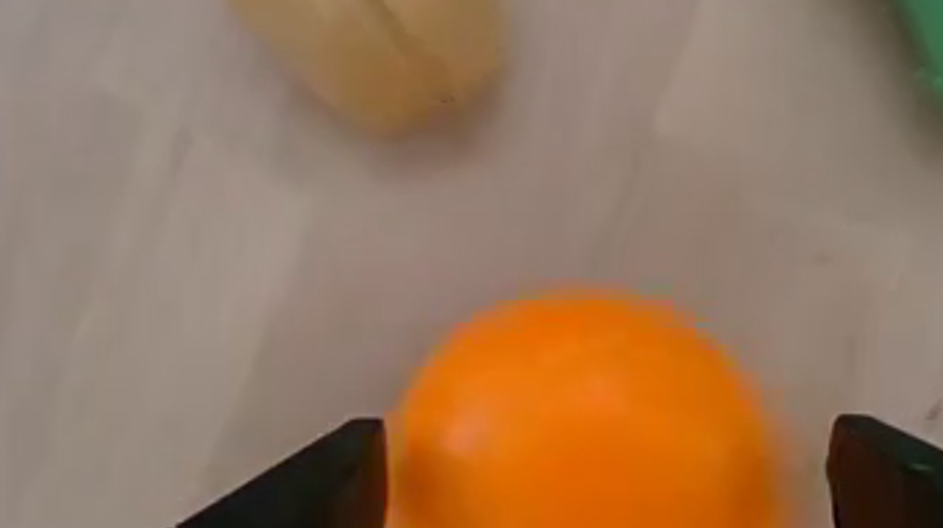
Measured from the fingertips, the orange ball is 0.5 in away.
